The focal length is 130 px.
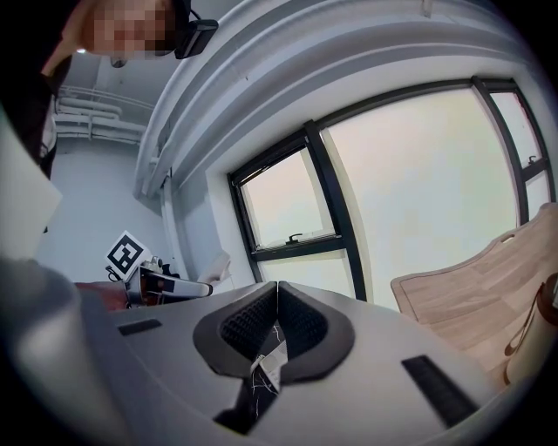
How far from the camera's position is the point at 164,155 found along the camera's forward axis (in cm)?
87.0

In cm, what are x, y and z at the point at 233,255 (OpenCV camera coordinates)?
(-40.9, 31.6, 111.3)

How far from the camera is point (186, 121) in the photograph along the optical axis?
0.677 m

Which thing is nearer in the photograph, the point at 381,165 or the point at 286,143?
the point at 381,165

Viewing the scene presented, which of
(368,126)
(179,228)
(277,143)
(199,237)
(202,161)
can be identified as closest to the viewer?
(368,126)

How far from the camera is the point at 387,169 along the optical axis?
69.8cm

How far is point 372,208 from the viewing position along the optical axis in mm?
778

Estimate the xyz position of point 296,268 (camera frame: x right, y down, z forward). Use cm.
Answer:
(14.2, 41.8, 108.9)

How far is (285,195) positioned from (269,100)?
2.351ft

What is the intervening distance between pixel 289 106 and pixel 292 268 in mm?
1196

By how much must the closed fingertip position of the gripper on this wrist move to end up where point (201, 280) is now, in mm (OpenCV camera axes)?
(-134, 56, 102)

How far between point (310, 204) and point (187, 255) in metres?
1.538

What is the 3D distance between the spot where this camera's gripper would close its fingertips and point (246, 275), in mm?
1200

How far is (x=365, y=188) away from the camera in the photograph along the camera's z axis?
0.789m

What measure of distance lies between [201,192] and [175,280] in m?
1.188

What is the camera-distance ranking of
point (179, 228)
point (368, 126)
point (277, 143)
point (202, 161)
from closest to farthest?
point (368, 126)
point (277, 143)
point (202, 161)
point (179, 228)

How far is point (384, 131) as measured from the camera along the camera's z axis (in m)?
0.660

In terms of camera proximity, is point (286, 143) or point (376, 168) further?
point (286, 143)

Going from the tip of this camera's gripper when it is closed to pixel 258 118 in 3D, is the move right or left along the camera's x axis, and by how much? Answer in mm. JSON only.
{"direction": "left", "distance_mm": 133}

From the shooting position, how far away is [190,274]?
1365 mm

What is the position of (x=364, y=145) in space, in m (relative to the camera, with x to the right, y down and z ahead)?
(0.587, -0.516, 0.754)

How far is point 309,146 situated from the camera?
88.2cm

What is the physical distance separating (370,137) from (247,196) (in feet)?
3.838

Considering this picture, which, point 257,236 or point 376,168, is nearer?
point 376,168

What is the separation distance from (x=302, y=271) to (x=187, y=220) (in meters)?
1.365

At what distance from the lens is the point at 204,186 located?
3.649 ft

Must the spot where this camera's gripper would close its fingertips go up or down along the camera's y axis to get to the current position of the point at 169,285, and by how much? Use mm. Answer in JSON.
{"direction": "down", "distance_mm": 51}
